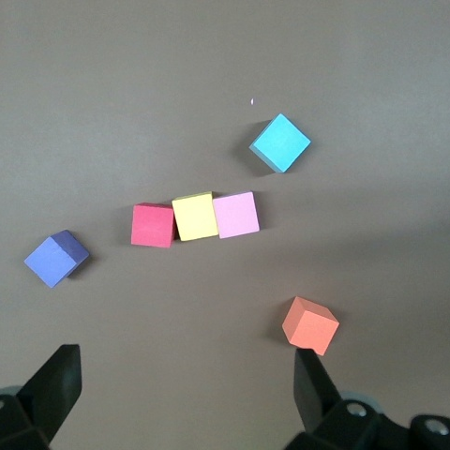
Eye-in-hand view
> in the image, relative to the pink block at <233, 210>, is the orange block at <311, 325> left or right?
right
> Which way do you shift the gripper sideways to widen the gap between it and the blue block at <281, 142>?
left
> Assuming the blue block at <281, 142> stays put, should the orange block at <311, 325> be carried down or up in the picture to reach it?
up
